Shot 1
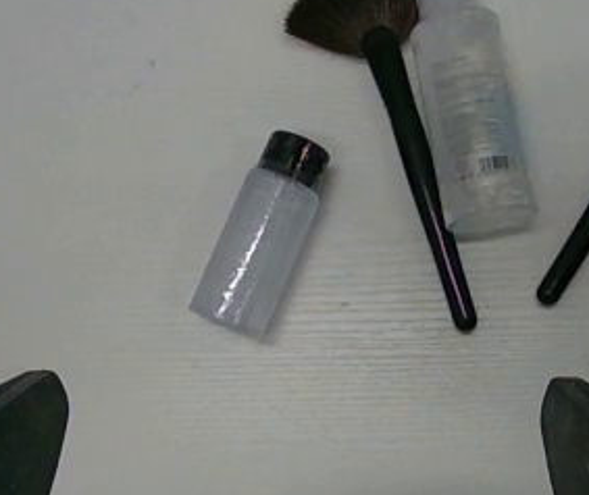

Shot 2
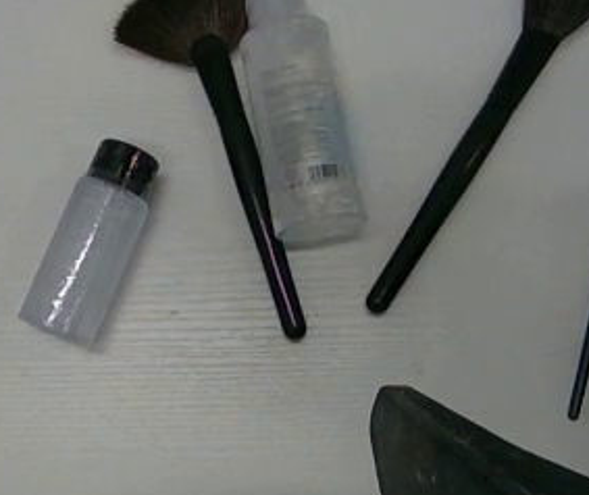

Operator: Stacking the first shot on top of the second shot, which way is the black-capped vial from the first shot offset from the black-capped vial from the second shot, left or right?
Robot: right
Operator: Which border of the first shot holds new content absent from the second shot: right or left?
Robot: left
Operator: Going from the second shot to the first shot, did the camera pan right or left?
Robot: left
